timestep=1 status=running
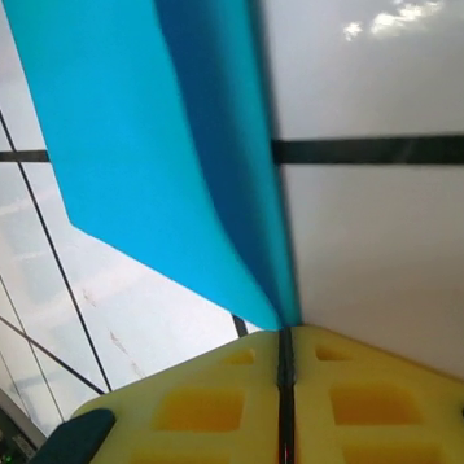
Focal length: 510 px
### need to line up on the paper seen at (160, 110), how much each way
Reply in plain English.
Pointing the fingers straight at the paper seen at (160, 110) calls for a shift of 24 mm left and 39 mm up.

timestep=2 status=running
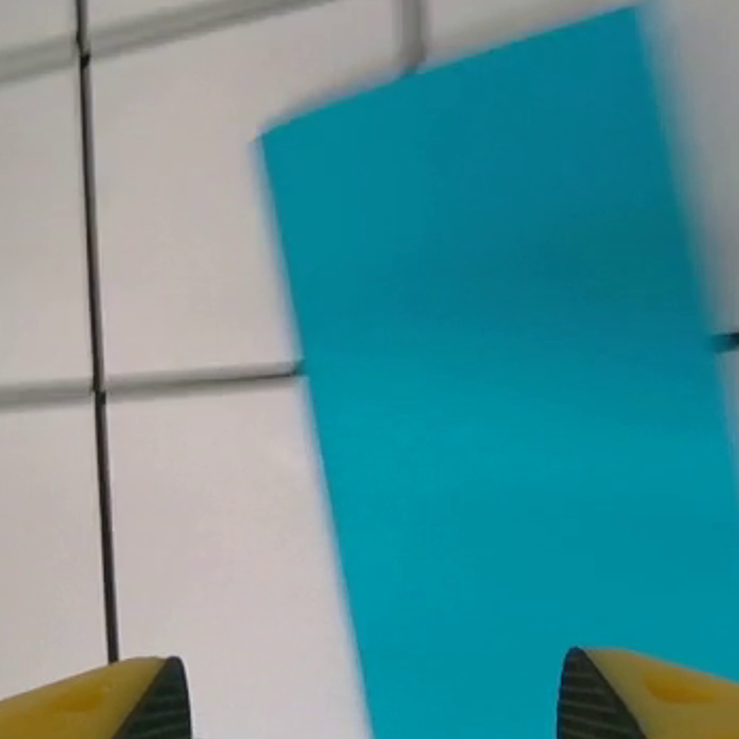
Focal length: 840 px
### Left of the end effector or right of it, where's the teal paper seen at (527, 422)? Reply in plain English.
In this image, the teal paper seen at (527, 422) sits on the gripper's right.

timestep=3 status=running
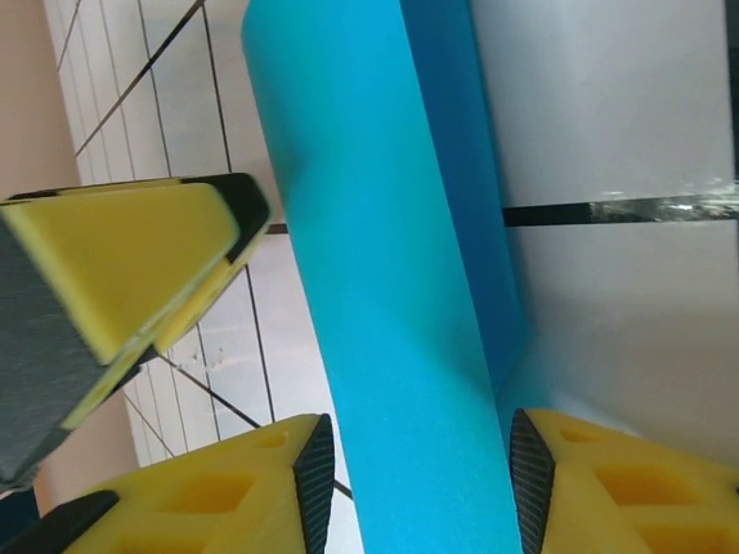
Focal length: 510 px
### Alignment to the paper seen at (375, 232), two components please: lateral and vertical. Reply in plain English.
In the wrist camera view, aligning the jaws with the paper seen at (375, 232) takes a move of 11 mm left and 24 mm up.

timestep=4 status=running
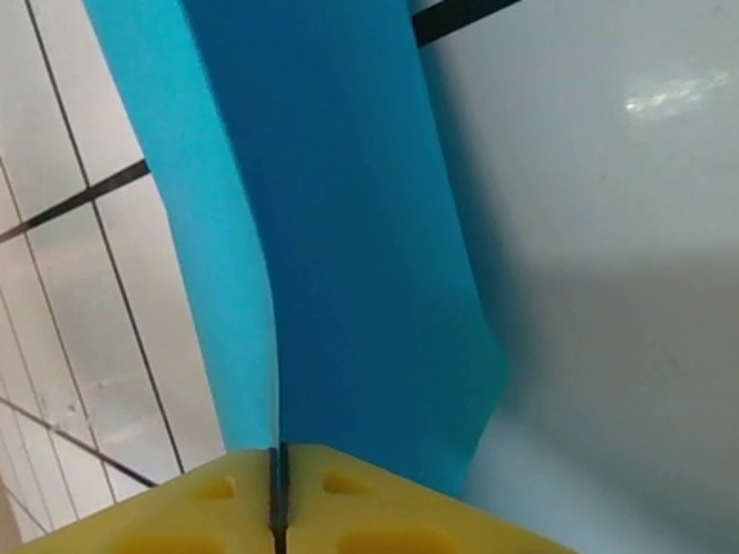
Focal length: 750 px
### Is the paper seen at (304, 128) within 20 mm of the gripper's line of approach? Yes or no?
no

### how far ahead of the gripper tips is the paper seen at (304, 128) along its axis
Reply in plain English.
Counting only the direction the gripper points, the paper seen at (304, 128) is ahead of the jaw tips by 31 mm.

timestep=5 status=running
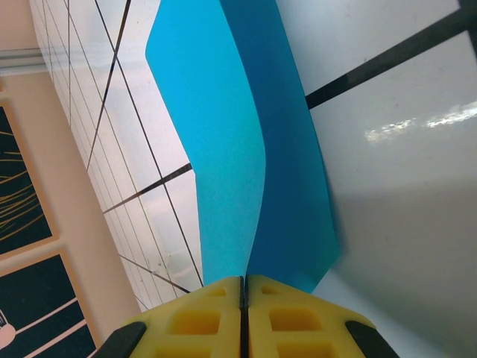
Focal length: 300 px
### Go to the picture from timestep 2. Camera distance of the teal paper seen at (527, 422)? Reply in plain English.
Measured from the camera, the teal paper seen at (527, 422) is 198 mm away.

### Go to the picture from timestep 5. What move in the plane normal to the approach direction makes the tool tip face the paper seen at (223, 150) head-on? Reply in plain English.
For a straight-on approach to the paper seen at (223, 150), shift the end effector 8 mm left and 33 mm up.

